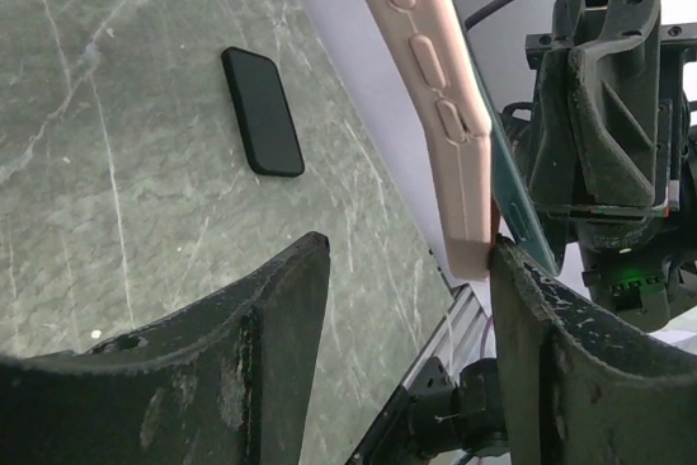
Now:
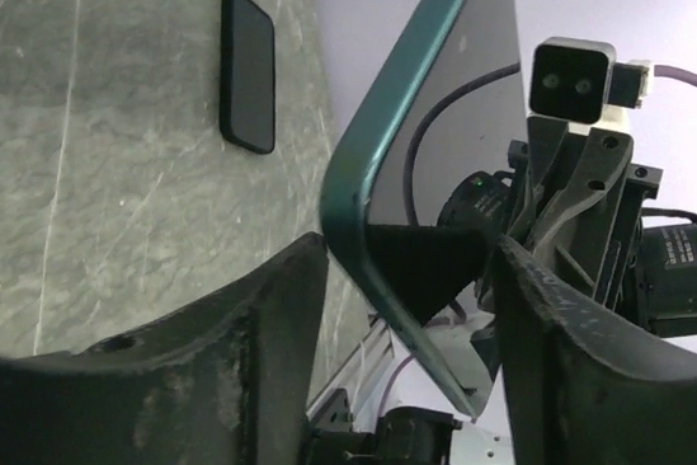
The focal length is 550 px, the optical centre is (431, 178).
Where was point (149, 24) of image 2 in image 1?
[162, 103]
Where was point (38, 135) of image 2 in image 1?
[98, 216]
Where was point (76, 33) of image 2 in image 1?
[105, 131]
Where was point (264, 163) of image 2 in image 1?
[301, 183]
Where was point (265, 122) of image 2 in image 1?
[290, 149]
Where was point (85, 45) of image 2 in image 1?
[114, 137]
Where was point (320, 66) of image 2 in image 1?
[336, 83]
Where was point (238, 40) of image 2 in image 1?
[244, 88]
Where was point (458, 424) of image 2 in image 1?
hidden
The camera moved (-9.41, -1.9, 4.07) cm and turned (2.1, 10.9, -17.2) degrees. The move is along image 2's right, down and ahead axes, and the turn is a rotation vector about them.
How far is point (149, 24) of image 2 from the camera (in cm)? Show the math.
In image 1: (162, 103)
Lens distortion: small
With the camera's turn undone = (162, 103) rotated by (-2.1, -10.9, 17.2) degrees = (59, 15)
Disparity in x = 59 - 149 = -90 px
Pixels from centre = 59 - 431 = -372 px
Depth = (focal length · move right - pixels from centre · move ahead) / disparity = (550 · (-9.41) - (-372) · 4.07) / (-90) = (-5175.5 - (-1514.04)) / (-90) = -3661.46 / (-90) = 40.7 cm
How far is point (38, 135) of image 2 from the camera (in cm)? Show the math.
In image 1: (98, 216)
Lens distortion: small
With the camera's turn undone = (98, 216) rotated by (-2.1, -10.9, 17.2) degrees = (-63, 111)
Disparity in x = -63 - 38 = -101 px
Pixels from centre = -63 - 431 = -494 px
Depth = (focal length · move right - pixels from centre · move ahead) / disparity = (550 · (-9.41) - (-494) · 4.07) / (-101) = (-5175.5 - (-2010.58)) / (-101) = -3164.92 / (-101) = 31.3 cm
